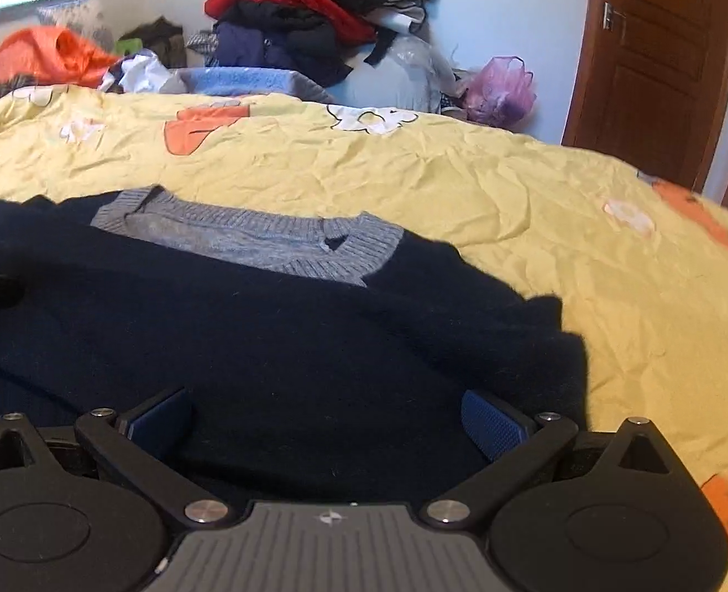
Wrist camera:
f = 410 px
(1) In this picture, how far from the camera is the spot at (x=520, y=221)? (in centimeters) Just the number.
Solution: 28.0
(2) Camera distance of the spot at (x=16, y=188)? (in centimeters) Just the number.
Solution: 27.7
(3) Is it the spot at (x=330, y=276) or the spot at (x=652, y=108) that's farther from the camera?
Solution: spot at (x=652, y=108)
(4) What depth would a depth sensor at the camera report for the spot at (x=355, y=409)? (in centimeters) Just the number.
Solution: 13.7
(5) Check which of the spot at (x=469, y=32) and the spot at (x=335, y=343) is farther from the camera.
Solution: spot at (x=469, y=32)
